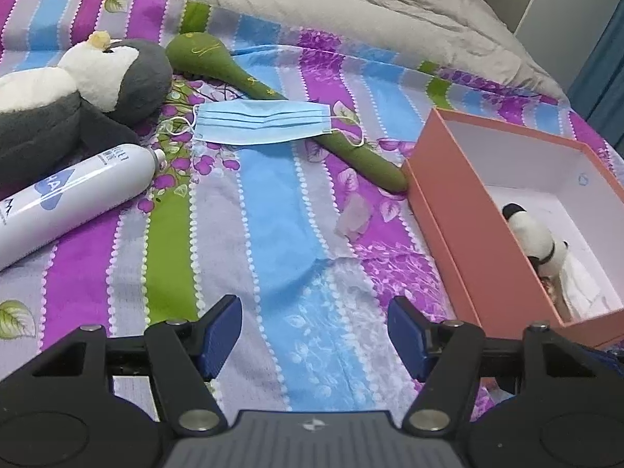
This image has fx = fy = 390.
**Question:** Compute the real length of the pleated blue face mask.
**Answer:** ~18.2 cm

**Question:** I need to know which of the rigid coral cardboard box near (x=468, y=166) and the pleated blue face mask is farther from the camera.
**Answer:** the pleated blue face mask

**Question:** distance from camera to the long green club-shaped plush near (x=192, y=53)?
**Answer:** ~57.0 cm

